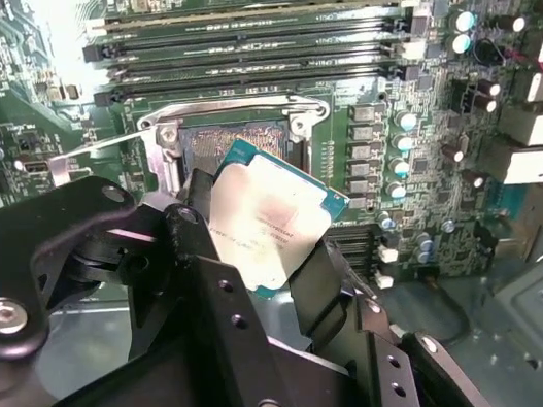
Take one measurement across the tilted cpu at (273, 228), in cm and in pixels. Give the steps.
Real size ≈ 4.2 cm
Edge pixels: (211, 192), (311, 251)
Apparent size = sqrt((311 - 211)^2 + (251 - 192)^2) = 116 px
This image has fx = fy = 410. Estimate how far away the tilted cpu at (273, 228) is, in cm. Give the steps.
Distance = focal length * real size / apparent size = 410 * 4.2 / 116 = 14.8 cm
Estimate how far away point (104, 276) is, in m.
0.104
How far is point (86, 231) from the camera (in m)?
0.090
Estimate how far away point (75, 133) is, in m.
0.225
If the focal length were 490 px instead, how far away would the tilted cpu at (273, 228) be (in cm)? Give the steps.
Distance = focal length * real size / apparent size = 490 * 4.2 / 116 = 17.7 cm
